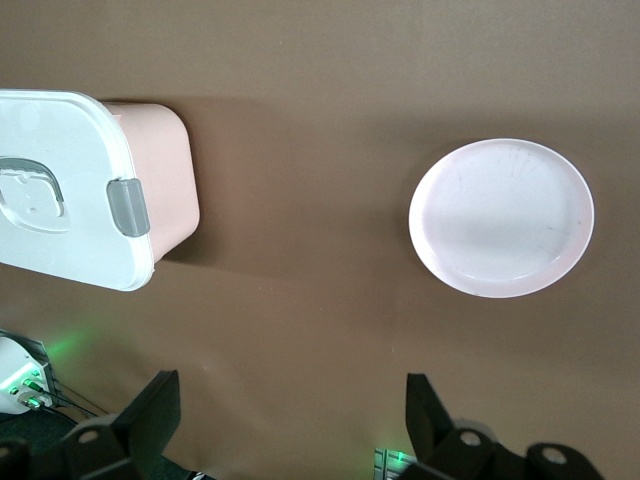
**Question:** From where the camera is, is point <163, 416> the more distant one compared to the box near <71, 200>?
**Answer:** Nope.

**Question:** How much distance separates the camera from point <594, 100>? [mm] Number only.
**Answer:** 360

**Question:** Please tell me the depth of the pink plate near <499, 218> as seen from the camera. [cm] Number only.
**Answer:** 43.1

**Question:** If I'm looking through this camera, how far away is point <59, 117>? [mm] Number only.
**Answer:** 403

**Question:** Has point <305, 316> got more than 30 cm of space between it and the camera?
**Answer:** Yep.

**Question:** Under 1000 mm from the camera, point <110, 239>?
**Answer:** Yep.

